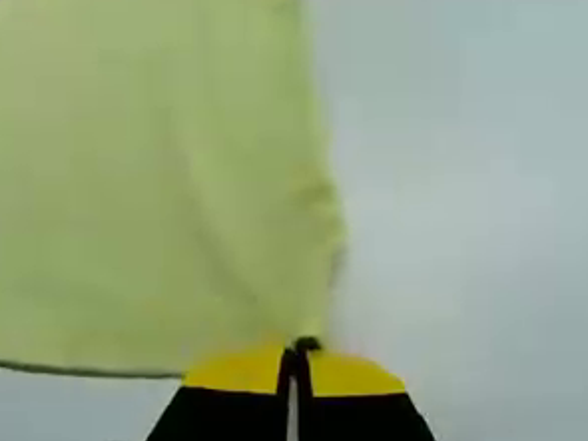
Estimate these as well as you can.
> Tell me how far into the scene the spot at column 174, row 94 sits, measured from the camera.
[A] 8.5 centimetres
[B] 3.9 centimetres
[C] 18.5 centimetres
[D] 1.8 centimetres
[C]
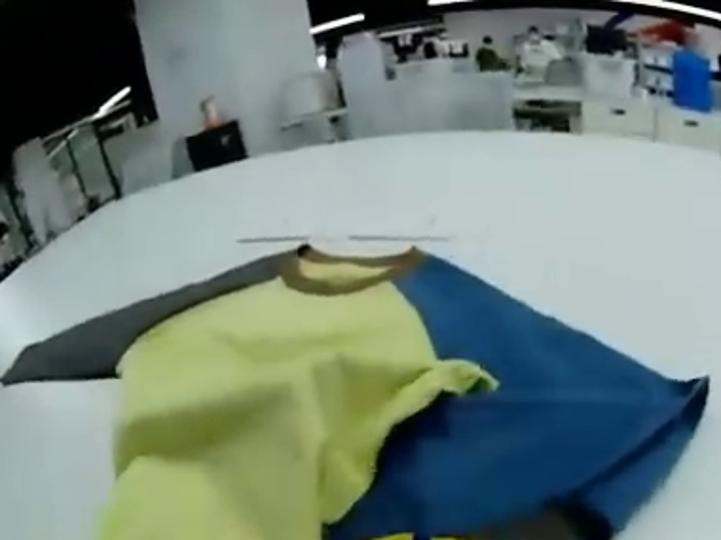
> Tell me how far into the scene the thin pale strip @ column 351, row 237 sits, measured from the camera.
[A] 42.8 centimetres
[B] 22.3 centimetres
[A]
